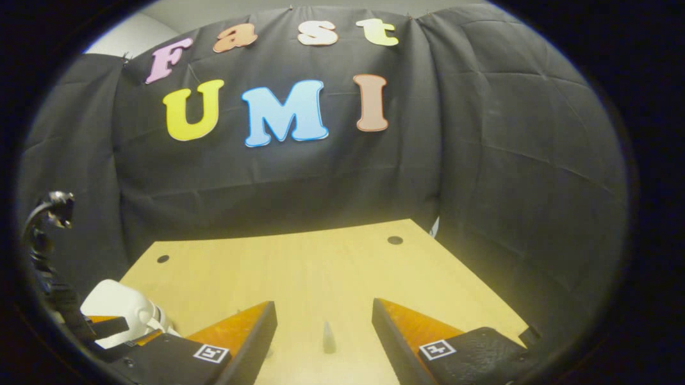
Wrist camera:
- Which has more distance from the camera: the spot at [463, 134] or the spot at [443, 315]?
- the spot at [463, 134]
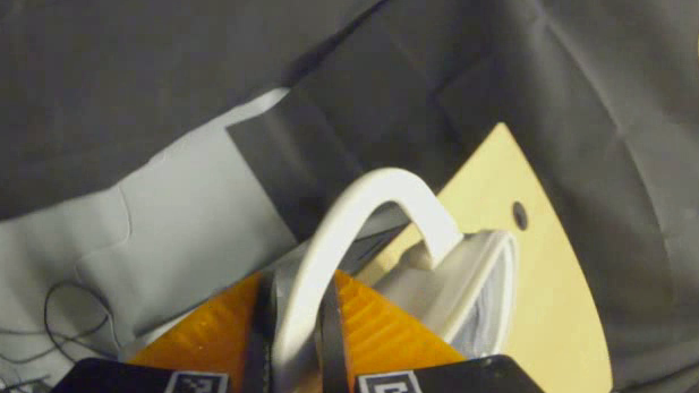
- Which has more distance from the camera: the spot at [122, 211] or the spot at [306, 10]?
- the spot at [122, 211]
